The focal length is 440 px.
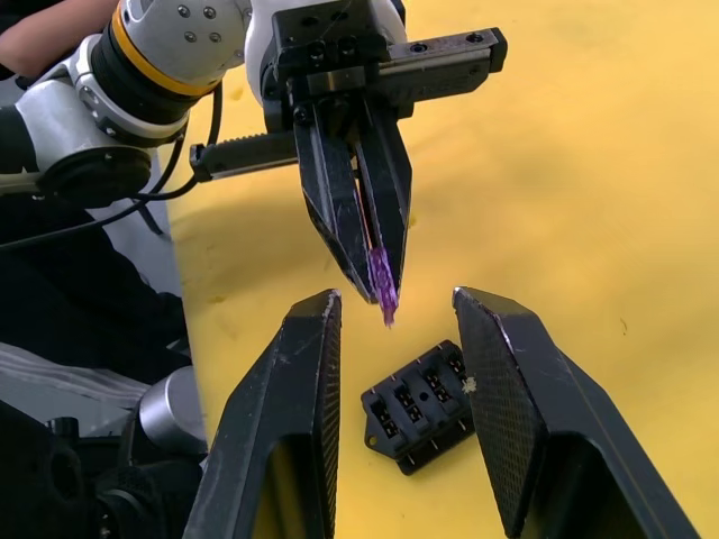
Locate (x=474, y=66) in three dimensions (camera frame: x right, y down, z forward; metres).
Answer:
(0.042, -0.074, 0.160)

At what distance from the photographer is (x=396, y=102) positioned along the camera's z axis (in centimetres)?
16.1

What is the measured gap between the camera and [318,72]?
0.465 feet

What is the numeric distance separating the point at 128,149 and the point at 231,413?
260 mm

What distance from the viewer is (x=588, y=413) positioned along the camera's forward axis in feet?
0.20

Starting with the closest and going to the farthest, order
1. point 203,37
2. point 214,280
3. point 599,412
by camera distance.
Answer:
point 599,412 → point 203,37 → point 214,280

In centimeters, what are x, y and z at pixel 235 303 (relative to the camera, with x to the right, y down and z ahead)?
(-9.3, 2.7, 32.6)

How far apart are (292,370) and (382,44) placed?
11.7 centimetres

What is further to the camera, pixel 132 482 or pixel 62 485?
pixel 132 482

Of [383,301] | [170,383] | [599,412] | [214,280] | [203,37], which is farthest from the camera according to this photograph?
[170,383]

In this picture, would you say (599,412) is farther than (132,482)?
No

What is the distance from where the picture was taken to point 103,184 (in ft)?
0.90

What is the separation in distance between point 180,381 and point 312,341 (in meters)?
0.45

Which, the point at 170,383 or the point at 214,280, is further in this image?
the point at 170,383

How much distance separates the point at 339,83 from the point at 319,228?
0.165ft

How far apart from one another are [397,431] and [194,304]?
0.19m

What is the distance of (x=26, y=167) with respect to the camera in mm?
261

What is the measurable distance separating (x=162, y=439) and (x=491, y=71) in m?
0.46

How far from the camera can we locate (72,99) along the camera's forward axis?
254mm

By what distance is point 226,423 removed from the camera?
62 millimetres

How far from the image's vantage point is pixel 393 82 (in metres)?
0.15

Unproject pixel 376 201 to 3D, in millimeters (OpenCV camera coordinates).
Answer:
(5, -19, 129)

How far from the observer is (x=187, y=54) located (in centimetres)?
22.2
